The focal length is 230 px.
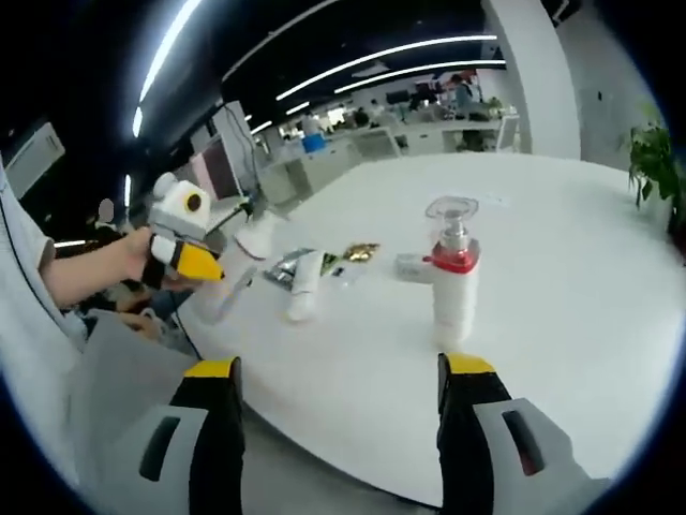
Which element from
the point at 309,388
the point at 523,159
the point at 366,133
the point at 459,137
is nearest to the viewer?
the point at 309,388

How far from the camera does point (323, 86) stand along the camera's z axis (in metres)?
4.06

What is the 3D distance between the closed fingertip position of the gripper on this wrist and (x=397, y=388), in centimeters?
13.0

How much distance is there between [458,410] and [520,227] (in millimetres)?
443

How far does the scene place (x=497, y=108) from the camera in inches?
122.59

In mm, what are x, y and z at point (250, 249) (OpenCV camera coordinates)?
(-71, -7, 171)

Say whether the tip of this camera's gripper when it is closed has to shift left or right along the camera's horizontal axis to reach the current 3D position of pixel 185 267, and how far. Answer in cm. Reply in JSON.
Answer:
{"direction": "left", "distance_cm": 14.3}

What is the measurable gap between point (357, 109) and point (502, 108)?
10.909ft

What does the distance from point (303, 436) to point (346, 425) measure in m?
0.05

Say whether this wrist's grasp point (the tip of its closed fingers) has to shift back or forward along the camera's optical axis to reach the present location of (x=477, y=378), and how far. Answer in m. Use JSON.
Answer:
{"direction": "back", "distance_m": 0.053}

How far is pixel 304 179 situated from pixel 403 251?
129.44 inches

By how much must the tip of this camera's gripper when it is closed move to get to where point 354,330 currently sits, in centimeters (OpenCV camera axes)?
(0.9, 4.5, 17.4)

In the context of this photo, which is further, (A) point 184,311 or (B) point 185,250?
(A) point 184,311

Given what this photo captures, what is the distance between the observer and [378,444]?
163 millimetres

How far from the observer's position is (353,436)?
17.9cm

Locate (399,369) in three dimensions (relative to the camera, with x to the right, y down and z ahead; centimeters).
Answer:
(6.8, 12.7, 23.0)

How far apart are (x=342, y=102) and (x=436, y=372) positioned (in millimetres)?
5541

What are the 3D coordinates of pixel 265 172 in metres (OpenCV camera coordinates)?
(-1.228, -1.425, 3.435)

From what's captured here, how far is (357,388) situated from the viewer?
0.742 feet

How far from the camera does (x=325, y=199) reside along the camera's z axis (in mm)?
846

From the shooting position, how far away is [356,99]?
14.039 feet

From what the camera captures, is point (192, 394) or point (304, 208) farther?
point (304, 208)

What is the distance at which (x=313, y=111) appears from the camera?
4400 mm

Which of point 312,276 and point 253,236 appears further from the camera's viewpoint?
point 312,276

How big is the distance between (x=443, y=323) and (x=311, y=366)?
0.17m

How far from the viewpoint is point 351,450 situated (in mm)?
165

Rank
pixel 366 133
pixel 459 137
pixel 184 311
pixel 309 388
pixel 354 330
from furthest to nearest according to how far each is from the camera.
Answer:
pixel 459 137
pixel 366 133
pixel 184 311
pixel 354 330
pixel 309 388
